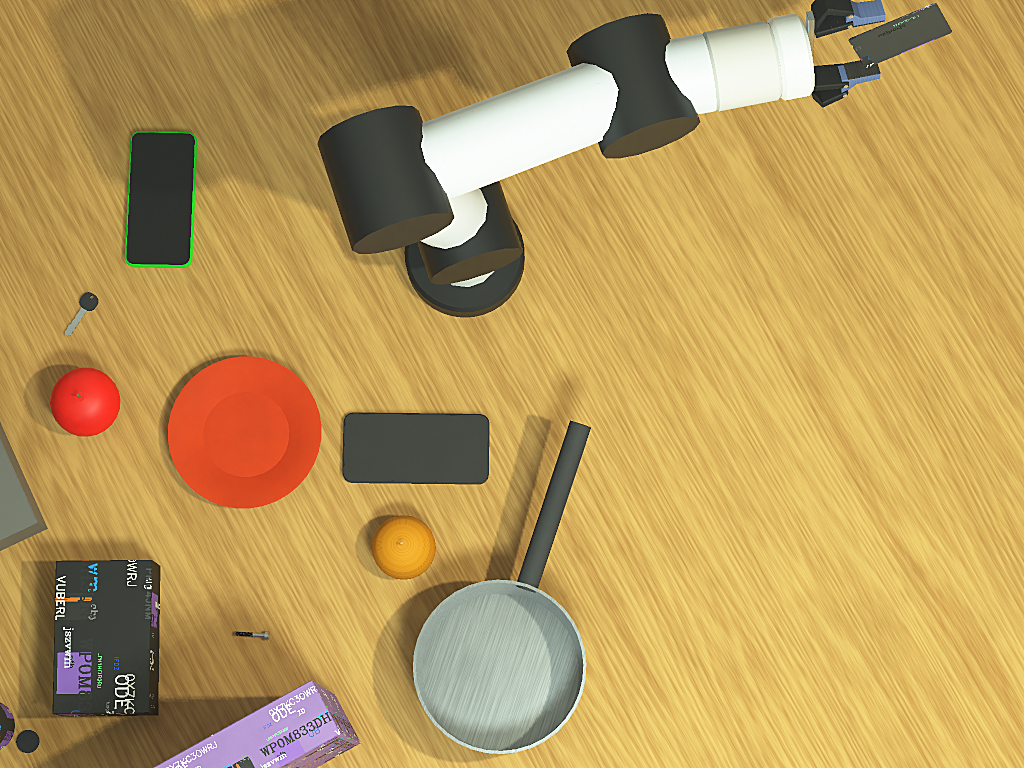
(1) Would a 0.28 metres slot accommodate the plate widthwise?
A) No B) Yes
Solution: B) Yes
(2) Quick one: is the box @ (106,638) under 0.24 metres wide?
A) No B) Yes
Solution: B) Yes
